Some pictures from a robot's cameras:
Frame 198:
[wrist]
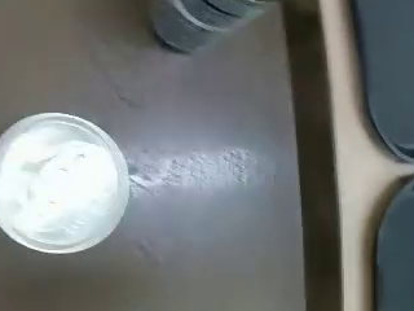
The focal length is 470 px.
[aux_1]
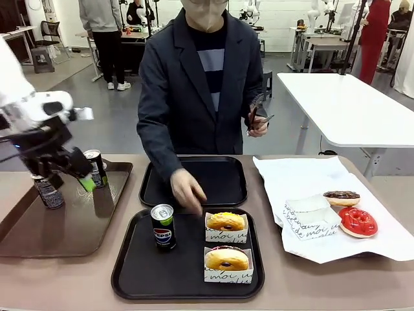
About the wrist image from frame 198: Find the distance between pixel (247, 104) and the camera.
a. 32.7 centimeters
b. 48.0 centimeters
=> a
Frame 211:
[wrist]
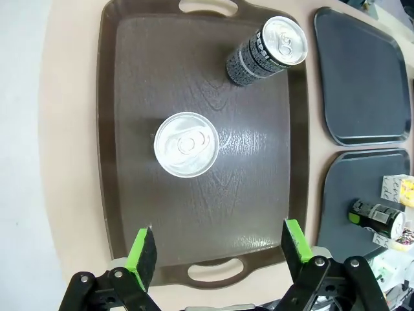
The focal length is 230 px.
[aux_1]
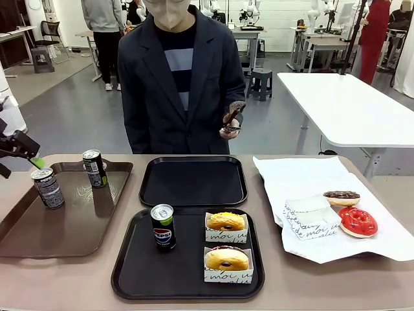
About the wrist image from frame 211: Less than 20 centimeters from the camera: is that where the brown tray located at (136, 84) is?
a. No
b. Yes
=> a
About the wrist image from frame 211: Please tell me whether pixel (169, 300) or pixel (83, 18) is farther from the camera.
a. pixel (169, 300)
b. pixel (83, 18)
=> a
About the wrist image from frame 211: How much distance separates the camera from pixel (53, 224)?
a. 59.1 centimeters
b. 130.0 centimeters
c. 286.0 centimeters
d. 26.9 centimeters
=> d
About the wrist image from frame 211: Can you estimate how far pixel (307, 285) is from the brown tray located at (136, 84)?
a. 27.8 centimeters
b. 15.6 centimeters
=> a
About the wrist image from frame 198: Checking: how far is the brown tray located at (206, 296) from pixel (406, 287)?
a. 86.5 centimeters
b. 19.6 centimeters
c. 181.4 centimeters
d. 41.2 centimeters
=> b
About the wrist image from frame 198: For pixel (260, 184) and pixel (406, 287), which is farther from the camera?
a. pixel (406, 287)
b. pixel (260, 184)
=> a
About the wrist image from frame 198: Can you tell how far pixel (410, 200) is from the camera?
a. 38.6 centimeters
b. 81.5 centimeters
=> a
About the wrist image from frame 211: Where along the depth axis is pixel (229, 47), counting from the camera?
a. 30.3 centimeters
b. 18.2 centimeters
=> a
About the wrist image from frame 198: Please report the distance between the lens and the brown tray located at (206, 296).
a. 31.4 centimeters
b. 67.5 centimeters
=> a
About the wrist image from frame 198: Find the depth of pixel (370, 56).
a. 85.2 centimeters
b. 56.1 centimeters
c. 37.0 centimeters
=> c
